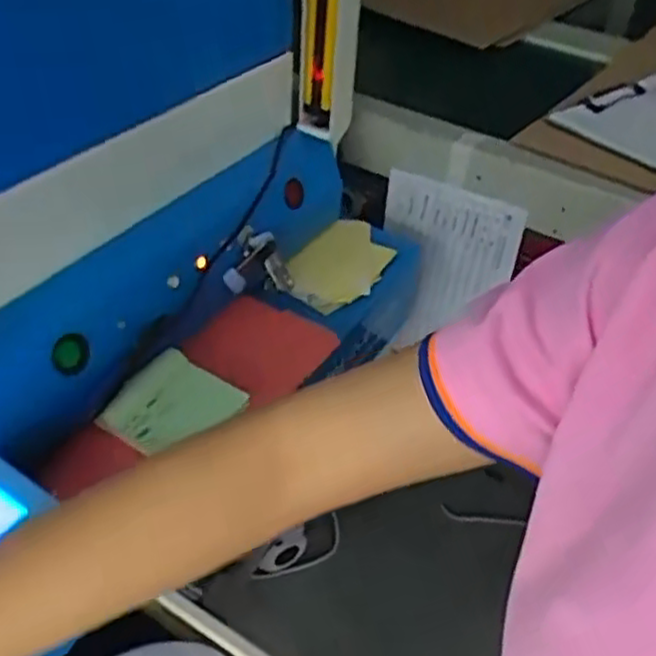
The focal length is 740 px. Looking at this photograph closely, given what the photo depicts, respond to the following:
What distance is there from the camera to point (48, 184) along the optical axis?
1.632 feet

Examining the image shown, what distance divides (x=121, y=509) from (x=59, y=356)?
186mm

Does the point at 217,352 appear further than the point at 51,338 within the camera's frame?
Yes

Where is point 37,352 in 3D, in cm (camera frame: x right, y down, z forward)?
(-18.1, 1.5, 46.7)

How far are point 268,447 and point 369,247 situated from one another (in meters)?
0.383

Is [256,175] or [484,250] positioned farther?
[484,250]

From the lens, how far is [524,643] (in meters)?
0.252

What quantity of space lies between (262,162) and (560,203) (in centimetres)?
27.2

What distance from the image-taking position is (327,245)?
27.16 inches

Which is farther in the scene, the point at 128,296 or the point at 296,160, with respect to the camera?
the point at 296,160

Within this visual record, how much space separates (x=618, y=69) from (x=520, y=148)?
274 mm

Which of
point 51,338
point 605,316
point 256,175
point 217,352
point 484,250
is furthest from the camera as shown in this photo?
point 484,250

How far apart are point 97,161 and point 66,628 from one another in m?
0.305

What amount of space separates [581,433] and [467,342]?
0.056 m

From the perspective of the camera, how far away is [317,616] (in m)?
0.783

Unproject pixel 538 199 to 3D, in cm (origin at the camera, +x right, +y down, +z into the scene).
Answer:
(19.1, -11.7, 66.4)

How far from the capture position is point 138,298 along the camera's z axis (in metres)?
0.527

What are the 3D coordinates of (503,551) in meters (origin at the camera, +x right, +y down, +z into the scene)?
(0.194, 0.246, 0.816)

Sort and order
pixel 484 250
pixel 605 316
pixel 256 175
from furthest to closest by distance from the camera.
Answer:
1. pixel 484 250
2. pixel 256 175
3. pixel 605 316

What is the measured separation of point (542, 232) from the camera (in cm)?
68.5

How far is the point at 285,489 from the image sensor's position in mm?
346

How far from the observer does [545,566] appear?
270mm

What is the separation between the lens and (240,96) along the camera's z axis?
0.616 meters
